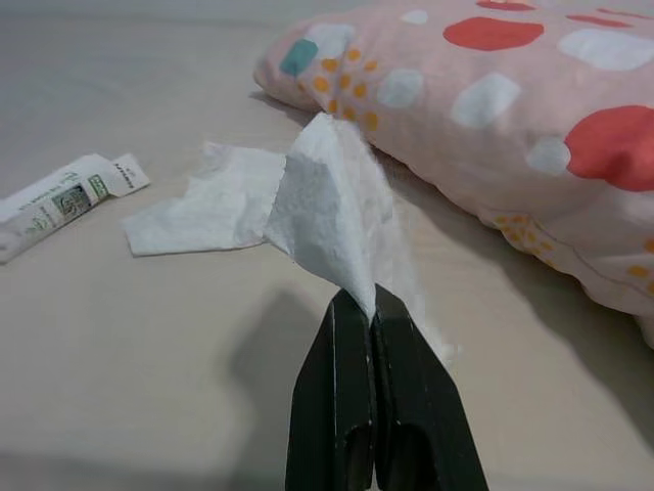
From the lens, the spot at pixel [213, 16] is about 82.9 cm away.
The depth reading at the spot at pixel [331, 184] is 9.6 cm.
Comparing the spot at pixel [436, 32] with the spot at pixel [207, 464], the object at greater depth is the spot at pixel [436, 32].
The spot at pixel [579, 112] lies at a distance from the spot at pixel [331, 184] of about 21.2 cm.
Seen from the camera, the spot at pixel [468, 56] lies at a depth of 30.0 cm.
